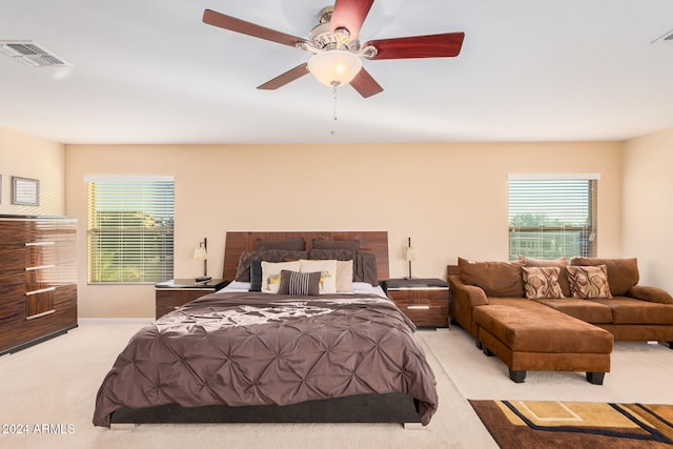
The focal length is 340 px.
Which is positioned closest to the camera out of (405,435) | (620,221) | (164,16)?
(164,16)

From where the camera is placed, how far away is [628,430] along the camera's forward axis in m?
2.26

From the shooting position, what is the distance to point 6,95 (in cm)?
298

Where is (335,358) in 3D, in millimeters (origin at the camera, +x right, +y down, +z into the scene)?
(-4, 893, 2283)

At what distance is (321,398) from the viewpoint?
88.4 inches

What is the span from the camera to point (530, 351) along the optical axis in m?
2.92

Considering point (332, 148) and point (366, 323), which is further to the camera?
point (332, 148)

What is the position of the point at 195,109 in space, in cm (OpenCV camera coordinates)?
(-140, -114, 338)

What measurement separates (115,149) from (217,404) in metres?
4.12

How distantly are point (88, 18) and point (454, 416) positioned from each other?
134 inches

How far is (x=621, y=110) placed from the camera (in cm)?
345

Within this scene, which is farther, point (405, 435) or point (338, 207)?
point (338, 207)

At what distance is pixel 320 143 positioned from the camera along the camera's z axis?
477cm

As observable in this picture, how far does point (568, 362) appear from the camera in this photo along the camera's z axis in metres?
2.90

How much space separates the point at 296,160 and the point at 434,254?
7.73 feet

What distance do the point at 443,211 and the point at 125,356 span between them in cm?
399

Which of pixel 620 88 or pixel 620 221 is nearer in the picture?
pixel 620 88

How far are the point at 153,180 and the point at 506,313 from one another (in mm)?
4755

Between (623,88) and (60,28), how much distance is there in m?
4.15

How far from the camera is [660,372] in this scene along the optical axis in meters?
3.13

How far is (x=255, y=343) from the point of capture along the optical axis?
231cm

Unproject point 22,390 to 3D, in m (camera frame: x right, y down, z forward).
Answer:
(-2.61, 1.38, 2.84)

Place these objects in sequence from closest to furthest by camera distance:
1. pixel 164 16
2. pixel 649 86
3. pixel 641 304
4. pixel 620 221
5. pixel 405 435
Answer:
1. pixel 164 16
2. pixel 405 435
3. pixel 649 86
4. pixel 641 304
5. pixel 620 221
